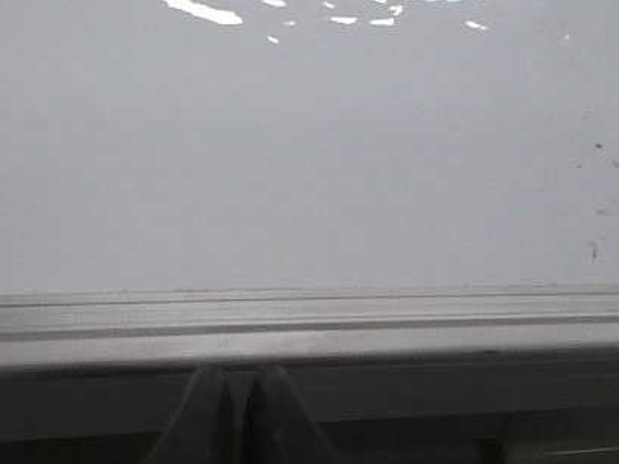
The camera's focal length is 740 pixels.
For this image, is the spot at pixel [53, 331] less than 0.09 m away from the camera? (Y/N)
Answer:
N
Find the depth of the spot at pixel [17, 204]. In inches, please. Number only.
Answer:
7.0
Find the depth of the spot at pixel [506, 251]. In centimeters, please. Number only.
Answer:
21.2
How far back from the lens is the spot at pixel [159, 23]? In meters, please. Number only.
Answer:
0.193
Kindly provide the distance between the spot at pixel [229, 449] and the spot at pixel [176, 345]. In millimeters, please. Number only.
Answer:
92
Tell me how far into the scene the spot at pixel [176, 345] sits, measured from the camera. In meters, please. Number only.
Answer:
0.179
